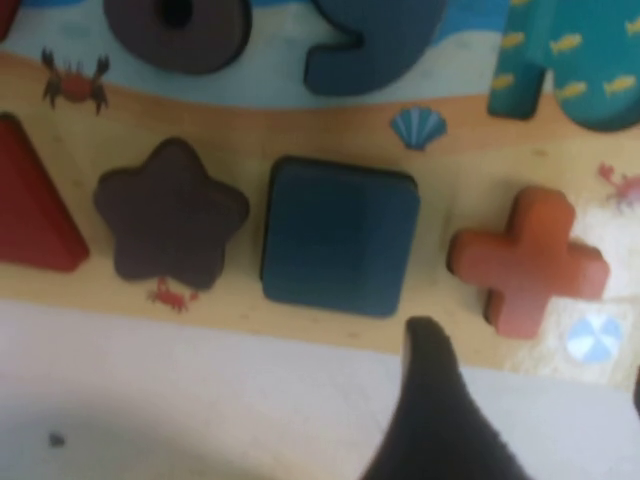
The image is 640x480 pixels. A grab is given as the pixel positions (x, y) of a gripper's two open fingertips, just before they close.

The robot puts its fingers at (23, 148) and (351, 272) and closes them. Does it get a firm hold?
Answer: No

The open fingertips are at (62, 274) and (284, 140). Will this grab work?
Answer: No

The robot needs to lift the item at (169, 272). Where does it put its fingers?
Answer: [[257, 82], [301, 359]]

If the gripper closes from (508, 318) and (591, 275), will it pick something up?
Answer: No

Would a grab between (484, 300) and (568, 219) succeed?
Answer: No

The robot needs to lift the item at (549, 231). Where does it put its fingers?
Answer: [[456, 174], [585, 342]]

